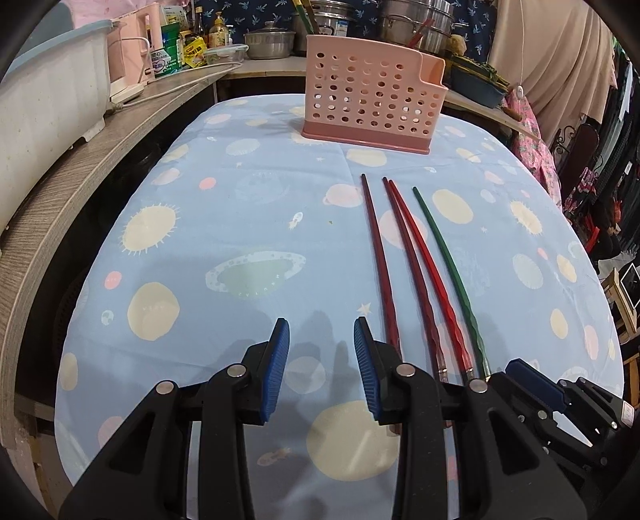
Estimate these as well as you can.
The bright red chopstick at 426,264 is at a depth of 18.7 cm.
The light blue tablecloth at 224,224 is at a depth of 20.0 cm.
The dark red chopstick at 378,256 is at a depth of 18.8 cm.
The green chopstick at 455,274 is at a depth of 18.1 cm.
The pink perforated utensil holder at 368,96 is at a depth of 24.9 cm.
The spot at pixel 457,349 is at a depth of 14.5 cm.
